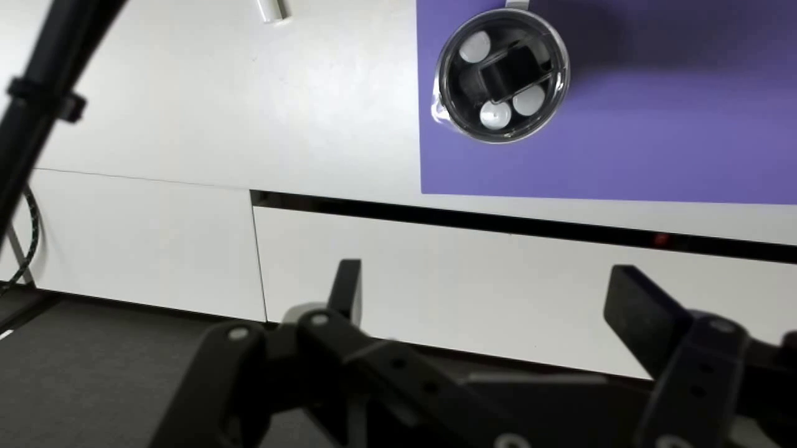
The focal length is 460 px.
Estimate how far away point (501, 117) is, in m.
0.314
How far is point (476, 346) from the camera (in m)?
0.518
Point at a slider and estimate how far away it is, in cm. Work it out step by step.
Position in the image: (510, 72)
Edges: (486, 87), (535, 58)
Size in pixels = √((535 - 486)² + (87 - 58)²) = 57 px
Actual size ≈ 3.5 cm
Depth = focal length · actual size / size in pixels = 460 · 3.5 / 57 = 28.2 cm
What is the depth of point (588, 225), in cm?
43.1
